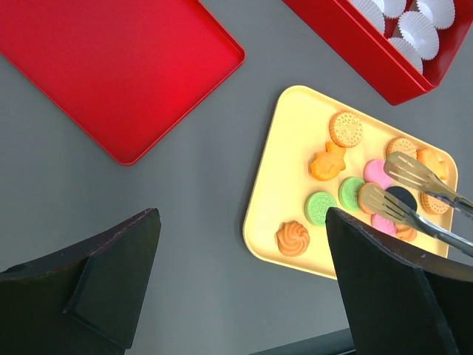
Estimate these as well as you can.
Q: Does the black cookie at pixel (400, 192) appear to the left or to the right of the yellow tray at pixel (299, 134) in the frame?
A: right
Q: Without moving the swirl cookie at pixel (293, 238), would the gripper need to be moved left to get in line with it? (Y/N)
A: N.
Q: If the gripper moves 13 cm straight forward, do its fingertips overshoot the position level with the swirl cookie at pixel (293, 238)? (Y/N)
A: Y.
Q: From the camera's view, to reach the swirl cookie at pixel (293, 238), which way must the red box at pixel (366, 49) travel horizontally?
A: left
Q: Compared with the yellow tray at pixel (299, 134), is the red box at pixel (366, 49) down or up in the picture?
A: up
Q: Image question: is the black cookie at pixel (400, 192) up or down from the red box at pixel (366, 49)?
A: down
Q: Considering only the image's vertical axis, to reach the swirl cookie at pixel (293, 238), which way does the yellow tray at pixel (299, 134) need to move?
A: down
